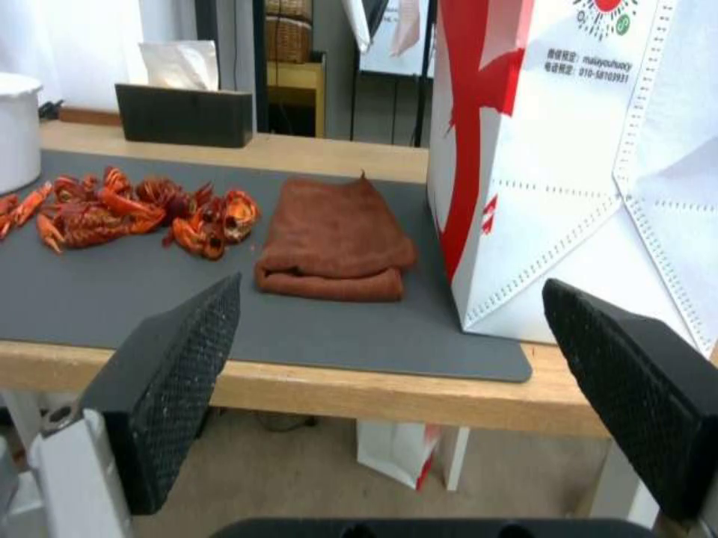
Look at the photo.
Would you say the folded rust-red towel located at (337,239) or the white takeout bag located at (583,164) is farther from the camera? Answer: I'd go with the folded rust-red towel.
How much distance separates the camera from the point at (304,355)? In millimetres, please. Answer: Maybe 265 millimetres.
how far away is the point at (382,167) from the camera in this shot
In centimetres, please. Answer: About 70.3 centimetres.
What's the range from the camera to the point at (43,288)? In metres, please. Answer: Its depth is about 0.303 metres.
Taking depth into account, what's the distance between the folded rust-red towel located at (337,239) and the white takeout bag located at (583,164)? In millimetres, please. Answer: My estimate is 226 millimetres.
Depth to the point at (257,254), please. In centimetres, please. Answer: The depth is 38.0 centimetres.
